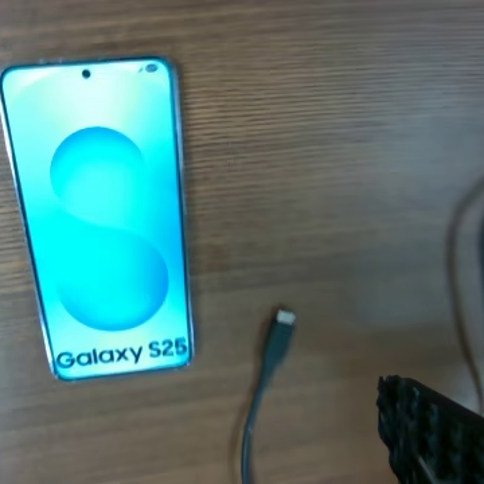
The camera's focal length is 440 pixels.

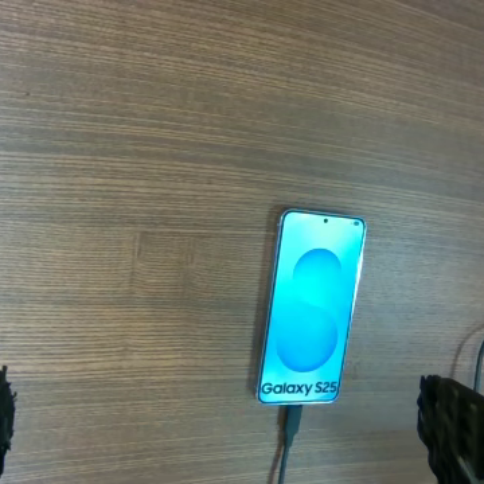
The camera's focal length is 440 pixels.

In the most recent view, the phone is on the right.
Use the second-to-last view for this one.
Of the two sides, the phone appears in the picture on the left.
